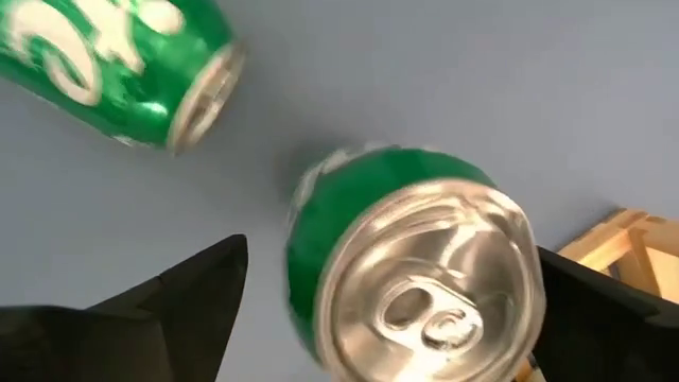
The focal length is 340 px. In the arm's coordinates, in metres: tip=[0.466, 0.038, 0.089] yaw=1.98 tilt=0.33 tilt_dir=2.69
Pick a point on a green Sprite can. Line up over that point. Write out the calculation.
Green Sprite can: pixel (416, 290)
Going straight down, the gripper lands at: (375, 251)
Gap right in the image ~ -0.002 m
Gap up in the image ~ 0.001 m
Image right, in the arm's axes = (cos(yaw), sin(yaw)) = (cos(1.98), sin(1.98)) = (-0.398, 0.917)
Image up, in the arm's axes = (-sin(yaw), cos(yaw)) = (-0.917, -0.398)
Move = gap right * image right + gap up * image up = -0.002 * (-0.398, 0.917) + 0.001 * (-0.917, -0.398) = (0.000, -0.002) m
Goal = tip + move = (0.466, 0.038) + (0.000, -0.002) = (0.466, 0.036) m
Distance to move = sqrt(0.000**2 + (-0.002)**2) = 0.002 m
Lined up already (within 0.02 m)? 0.002 < 0.02, so yes
